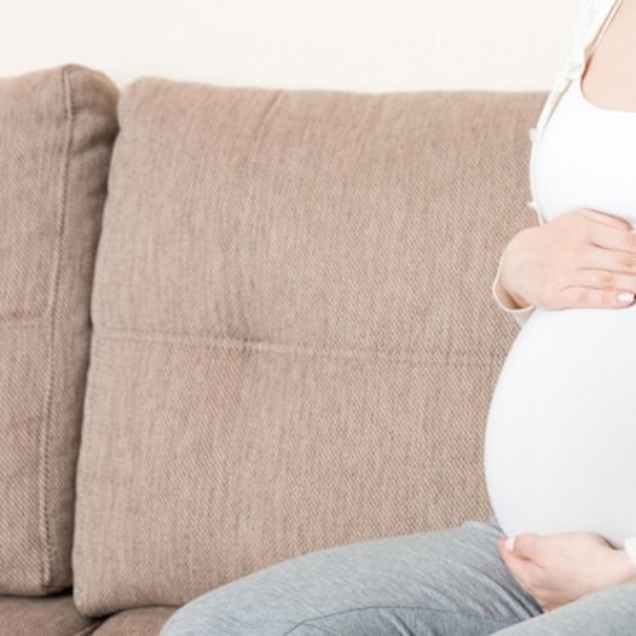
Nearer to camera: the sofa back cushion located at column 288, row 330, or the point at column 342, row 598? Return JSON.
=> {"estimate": "point at column 342, row 598"}
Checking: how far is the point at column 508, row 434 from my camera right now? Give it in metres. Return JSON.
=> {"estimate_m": 1.95}
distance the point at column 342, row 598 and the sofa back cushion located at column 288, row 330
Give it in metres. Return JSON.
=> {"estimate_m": 0.46}
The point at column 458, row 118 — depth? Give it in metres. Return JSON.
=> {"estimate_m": 2.28}
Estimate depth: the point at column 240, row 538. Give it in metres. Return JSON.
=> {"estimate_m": 2.25}
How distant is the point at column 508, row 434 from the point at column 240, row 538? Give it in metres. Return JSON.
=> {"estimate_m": 0.41}
